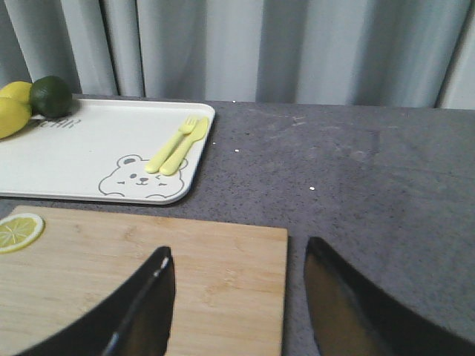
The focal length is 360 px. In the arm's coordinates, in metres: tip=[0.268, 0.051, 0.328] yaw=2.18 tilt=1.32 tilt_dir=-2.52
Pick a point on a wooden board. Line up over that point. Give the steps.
Wooden board: at (230, 265)
Where the gripper would land: below the picture
Offset right in the picture ≈ -0.020 m
Offset up in the picture ≈ 0.167 m
Picture right, in the arm's axes = (cos(yaw), sin(yaw)) = (cos(2.18), sin(2.18)) = (-0.572, 0.820)
Picture up, in the arm's axes = (-sin(yaw), cos(yaw)) = (-0.820, -0.572)
Move = offset right × picture right + offset up × picture up = -0.020 × (-0.572, 0.820) + 0.167 × (-0.820, -0.572) = (-0.126, -0.112) m
Goal = tip + move = (0.268, 0.051) + (-0.126, -0.112) = (0.142, -0.061) m
Distance to move = √((-0.126)² + (-0.112)²) = 0.169 m
Lined up before the move (within 0.02 m)? 0.169 ≥ 0.02, so no
